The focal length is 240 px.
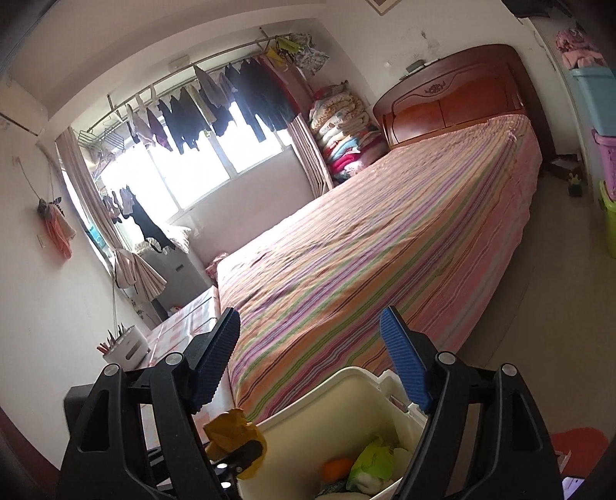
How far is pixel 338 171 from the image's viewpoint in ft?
8.93

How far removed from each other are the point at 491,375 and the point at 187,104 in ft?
8.72

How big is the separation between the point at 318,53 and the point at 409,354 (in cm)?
283.7

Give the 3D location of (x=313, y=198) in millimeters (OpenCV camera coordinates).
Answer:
(51, -698, 3042)

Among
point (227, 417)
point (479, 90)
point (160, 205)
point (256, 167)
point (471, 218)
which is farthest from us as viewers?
point (256, 167)

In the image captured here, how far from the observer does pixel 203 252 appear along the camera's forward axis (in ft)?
8.52

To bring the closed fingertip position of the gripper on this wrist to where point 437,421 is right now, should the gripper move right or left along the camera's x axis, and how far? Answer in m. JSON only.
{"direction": "right", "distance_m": 0.033}

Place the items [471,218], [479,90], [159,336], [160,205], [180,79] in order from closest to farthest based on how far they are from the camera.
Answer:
[471,218] < [159,336] < [479,90] < [180,79] < [160,205]

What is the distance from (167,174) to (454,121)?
3001 millimetres

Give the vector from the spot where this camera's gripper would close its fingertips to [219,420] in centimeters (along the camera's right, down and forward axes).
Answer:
(-7.4, 10.1, 1.7)

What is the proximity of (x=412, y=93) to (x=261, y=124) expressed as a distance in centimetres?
172.1

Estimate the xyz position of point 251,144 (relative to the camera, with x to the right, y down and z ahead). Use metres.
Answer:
(-0.742, -1.381, 2.744)

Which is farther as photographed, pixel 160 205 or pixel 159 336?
pixel 160 205

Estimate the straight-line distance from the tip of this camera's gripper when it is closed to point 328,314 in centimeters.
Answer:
28.9

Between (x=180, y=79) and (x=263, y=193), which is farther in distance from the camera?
(x=263, y=193)

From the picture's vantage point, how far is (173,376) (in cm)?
6.1

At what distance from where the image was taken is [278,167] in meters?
2.86

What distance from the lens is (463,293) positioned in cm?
50.2

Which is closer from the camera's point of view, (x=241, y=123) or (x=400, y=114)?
(x=400, y=114)

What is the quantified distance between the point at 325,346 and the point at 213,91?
233.2 cm

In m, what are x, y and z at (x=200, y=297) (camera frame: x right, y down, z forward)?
(-0.515, 0.216, 1.024)

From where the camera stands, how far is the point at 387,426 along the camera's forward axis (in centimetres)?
24.8

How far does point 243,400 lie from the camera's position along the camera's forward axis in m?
0.33

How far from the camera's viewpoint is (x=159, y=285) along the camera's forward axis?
5.461 feet

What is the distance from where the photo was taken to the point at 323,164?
2.72m

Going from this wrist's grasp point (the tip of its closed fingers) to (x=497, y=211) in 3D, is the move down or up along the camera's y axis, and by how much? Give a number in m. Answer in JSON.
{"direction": "up", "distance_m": 0.166}

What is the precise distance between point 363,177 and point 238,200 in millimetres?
1692
